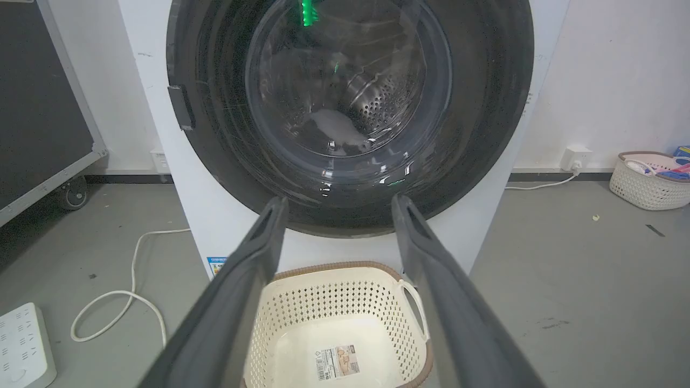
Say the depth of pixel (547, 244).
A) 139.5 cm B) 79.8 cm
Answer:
B) 79.8 cm
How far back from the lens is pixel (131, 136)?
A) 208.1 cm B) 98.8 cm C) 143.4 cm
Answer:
B) 98.8 cm
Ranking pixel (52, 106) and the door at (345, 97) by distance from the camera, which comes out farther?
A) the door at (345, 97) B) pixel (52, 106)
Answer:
B) pixel (52, 106)
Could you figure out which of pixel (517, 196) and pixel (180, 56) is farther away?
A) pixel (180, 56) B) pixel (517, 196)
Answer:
B) pixel (517, 196)
